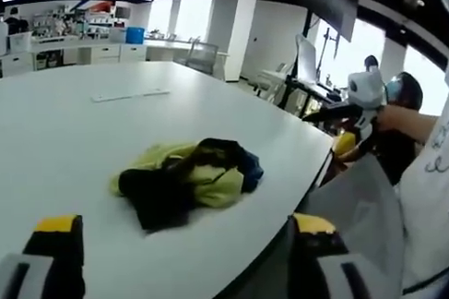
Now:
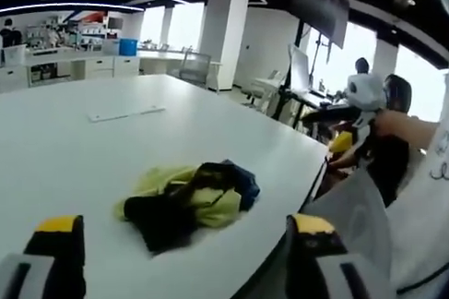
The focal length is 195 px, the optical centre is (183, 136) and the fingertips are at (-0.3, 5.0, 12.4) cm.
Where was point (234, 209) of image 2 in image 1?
[236, 190]
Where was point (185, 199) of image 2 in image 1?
[184, 175]
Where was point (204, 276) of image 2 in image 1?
[201, 259]
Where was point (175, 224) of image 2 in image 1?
[173, 202]
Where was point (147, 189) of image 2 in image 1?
[145, 163]
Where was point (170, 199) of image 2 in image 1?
[167, 174]
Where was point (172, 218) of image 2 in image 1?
[170, 195]
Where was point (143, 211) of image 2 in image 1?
[138, 186]
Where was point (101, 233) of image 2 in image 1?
[97, 212]
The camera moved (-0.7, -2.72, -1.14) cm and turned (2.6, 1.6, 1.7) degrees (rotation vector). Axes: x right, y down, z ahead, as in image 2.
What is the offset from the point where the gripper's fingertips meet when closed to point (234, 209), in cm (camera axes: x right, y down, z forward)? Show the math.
Match in image 1: (236, 190)
Lens distortion: too large to triangulate
Depth ≈ 31.4 cm
Right of the camera ≈ 9.0 cm
Down from the camera ≈ 12.9 cm
From the fingertips = (right, down, depth) - fingertips = (9.0, 12.9, 31.4) - (-0.3, 5.0, 12.4) = (9.3, 7.9, 19.0) cm
Would closing now pinch that exact spot? no
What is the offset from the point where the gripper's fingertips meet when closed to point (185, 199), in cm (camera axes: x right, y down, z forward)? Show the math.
Match in image 1: (184, 175)
Lens distortion: too large to triangulate
Depth ≈ 29.3 cm
Right of the camera ≈ 0.4 cm
Down from the camera ≈ 9.9 cm
From the fingertips = (right, down, depth) - fingertips = (0.4, 9.9, 29.3) - (-0.3, 5.0, 12.4) = (0.7, 4.9, 16.9) cm
Would closing now pinch that exact spot? no
